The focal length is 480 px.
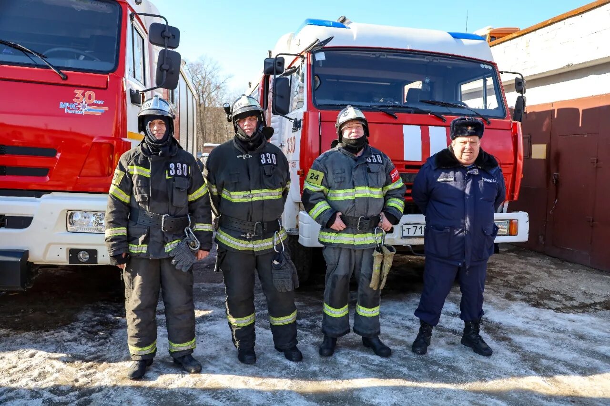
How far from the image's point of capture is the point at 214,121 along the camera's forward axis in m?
35.1

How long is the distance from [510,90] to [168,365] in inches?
292

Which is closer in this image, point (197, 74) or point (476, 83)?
point (476, 83)

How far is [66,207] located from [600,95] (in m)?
6.52

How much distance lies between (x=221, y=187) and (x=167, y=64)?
1.25 m

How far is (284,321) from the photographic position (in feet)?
11.6

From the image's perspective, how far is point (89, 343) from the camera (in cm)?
367

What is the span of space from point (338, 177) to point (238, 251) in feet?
2.99

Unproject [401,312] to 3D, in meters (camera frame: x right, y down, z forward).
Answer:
(0.93, 1.06, 4.60)

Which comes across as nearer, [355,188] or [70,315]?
[355,188]

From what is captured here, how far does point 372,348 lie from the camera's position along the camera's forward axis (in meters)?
3.70

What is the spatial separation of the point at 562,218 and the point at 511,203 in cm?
151

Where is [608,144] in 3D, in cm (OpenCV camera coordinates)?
(395, -76, 620)

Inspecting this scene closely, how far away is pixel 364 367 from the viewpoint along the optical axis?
341 cm

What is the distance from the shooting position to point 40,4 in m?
3.90

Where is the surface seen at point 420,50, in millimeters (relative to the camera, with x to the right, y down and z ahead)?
(1183, -1567, 4898)

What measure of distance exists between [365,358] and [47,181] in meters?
2.75

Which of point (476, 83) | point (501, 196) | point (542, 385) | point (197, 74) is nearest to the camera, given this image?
point (542, 385)

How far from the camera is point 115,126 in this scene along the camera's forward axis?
366cm

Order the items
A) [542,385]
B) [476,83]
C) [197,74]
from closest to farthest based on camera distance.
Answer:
1. [542,385]
2. [476,83]
3. [197,74]

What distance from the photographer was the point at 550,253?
7.21 metres

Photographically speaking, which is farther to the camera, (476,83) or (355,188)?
(476,83)

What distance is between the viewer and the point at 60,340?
3721 mm
